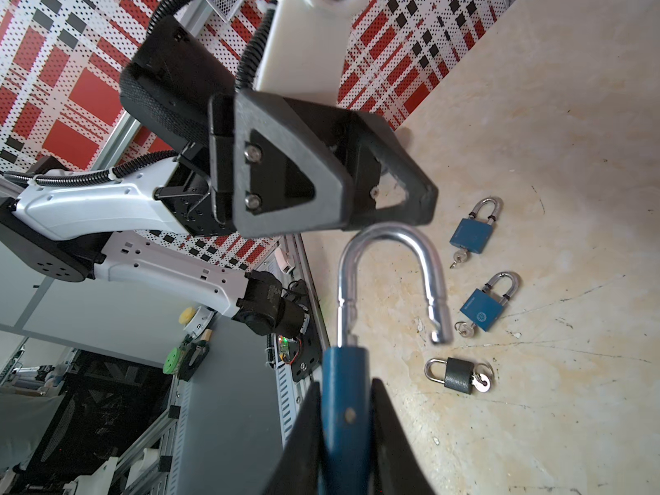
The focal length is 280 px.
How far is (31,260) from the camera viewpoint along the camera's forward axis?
0.343 metres

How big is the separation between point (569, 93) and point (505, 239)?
0.230 metres

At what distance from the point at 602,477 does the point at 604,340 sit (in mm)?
104

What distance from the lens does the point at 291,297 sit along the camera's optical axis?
608mm

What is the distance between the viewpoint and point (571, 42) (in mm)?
412

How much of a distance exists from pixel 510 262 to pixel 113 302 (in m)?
0.985

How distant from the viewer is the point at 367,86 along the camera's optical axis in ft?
2.118

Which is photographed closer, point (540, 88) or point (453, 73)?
point (540, 88)

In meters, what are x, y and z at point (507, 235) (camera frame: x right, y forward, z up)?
(0.233, 0.353, 0.015)

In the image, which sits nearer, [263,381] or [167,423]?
[263,381]

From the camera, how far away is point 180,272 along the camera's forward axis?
420mm

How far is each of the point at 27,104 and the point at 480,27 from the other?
94.8 cm

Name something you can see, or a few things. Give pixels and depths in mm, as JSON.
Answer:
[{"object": "blue padlock", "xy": [344, 365], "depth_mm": 75}]

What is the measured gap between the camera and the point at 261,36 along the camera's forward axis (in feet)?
0.499

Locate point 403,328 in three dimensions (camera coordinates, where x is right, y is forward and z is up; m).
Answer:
(0.108, 0.401, -0.109)

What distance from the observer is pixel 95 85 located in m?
0.538

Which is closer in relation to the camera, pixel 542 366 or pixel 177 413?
pixel 542 366

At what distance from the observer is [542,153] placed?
367mm
